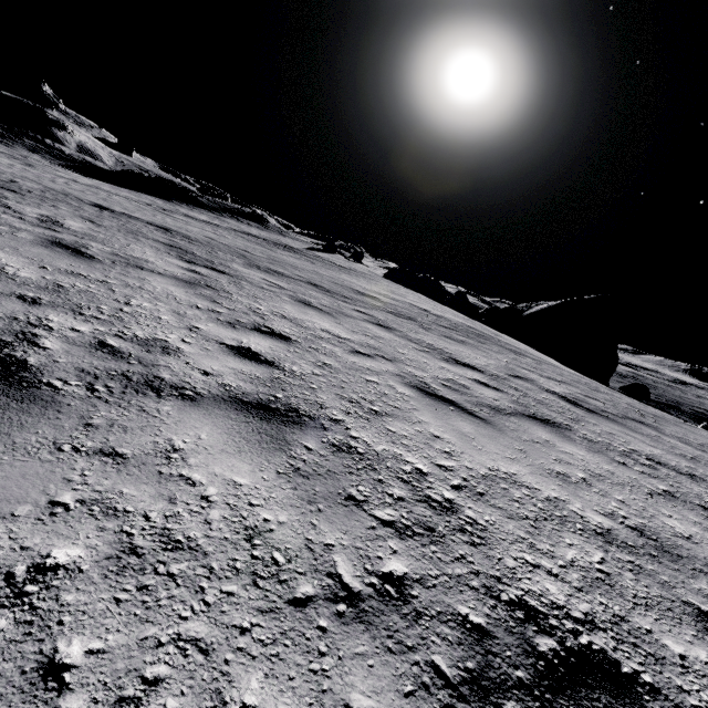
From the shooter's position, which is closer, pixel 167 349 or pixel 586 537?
pixel 586 537

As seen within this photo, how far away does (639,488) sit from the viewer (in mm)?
3797

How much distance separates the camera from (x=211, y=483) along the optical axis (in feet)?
5.86

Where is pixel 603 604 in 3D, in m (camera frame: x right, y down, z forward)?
(1.35, 1.36, 1.92)

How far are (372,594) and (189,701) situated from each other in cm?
74

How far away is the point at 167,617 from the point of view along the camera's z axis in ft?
3.82

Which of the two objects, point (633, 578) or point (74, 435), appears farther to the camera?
point (633, 578)

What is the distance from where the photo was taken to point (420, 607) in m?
1.52

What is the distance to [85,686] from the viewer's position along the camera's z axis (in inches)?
37.3

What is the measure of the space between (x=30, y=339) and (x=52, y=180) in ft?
59.8

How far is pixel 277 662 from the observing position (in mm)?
1148

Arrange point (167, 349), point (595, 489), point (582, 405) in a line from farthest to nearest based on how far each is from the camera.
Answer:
point (582, 405) → point (595, 489) → point (167, 349)

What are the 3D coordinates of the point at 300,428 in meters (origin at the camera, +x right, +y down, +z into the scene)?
(-0.39, 0.55, 2.60)

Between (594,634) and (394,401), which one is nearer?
(594,634)

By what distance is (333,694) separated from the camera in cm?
112

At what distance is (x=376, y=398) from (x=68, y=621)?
2.88 metres

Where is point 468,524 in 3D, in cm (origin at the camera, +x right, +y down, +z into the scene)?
(71, 106, 219)

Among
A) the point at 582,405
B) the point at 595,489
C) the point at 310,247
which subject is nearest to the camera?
the point at 595,489

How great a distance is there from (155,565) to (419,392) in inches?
138

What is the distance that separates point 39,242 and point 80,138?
205 ft

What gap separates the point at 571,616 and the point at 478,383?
14.4ft

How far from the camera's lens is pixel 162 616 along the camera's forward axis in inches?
45.7

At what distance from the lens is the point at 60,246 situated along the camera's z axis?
5.25 meters
